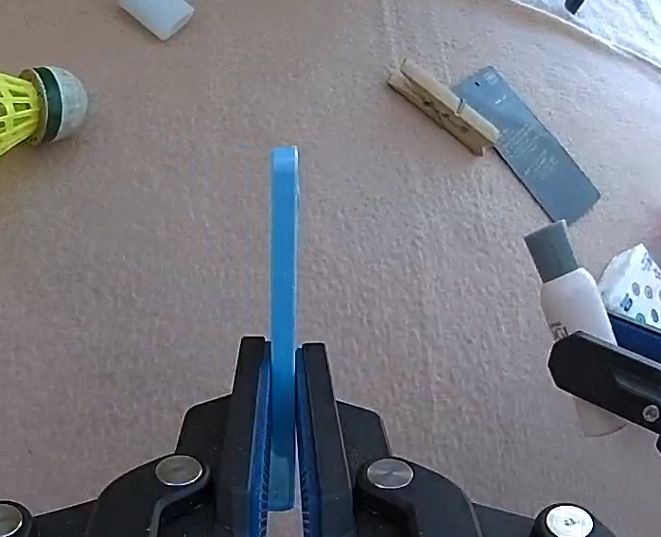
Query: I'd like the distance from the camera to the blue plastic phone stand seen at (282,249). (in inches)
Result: 4.5 in
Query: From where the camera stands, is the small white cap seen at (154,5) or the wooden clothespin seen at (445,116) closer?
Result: The small white cap
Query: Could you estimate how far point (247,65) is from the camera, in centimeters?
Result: 24.0 cm
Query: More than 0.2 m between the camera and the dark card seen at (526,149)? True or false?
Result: True
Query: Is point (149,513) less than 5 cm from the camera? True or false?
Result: False
